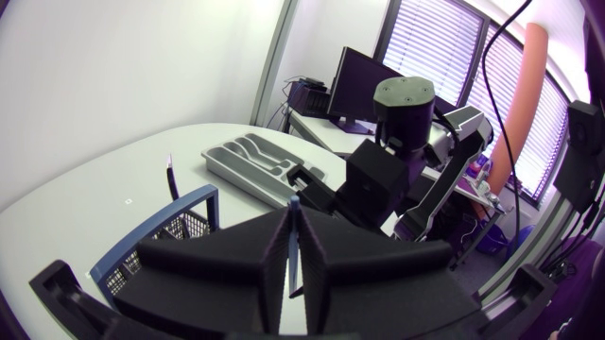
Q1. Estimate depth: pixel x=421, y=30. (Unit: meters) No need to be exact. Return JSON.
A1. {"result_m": 1.8}

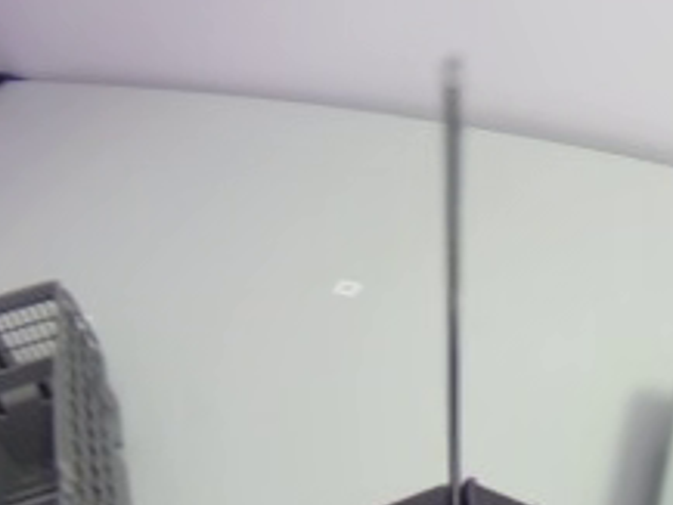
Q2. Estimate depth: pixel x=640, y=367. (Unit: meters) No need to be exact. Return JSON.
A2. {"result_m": 0.5}

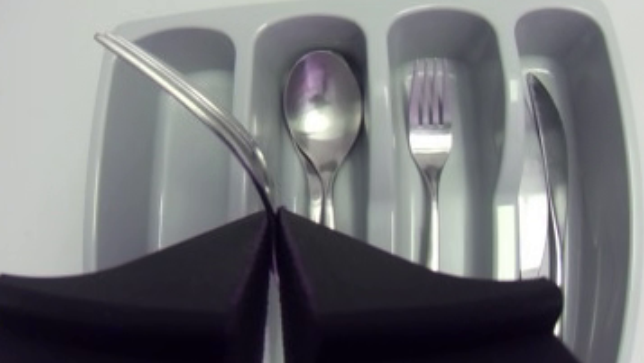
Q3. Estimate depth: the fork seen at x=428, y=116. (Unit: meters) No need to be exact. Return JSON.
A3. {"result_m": 0.2}

